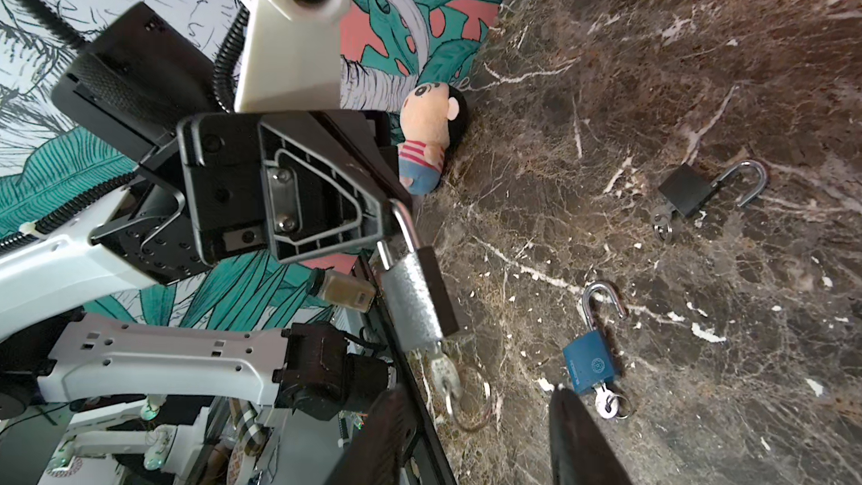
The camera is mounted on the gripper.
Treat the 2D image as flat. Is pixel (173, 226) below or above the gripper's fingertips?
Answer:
In the 2D image, pixel (173, 226) is above the gripper's fingertips.
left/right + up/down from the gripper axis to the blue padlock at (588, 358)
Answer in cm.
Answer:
The sideways and vertical offset from the gripper's axis to the blue padlock at (588, 358) is 9.3 cm to the right and 15.7 cm down.
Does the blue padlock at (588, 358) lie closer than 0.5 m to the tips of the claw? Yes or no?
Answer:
Yes.
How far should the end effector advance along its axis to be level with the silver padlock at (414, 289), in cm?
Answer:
That'd be 3.7 cm.
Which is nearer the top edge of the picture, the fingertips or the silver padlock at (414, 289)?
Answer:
The silver padlock at (414, 289) is closer to the top edge than the fingertips.
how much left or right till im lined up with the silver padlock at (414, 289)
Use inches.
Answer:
Roughly 0.7 in to the left for the silver padlock at (414, 289).
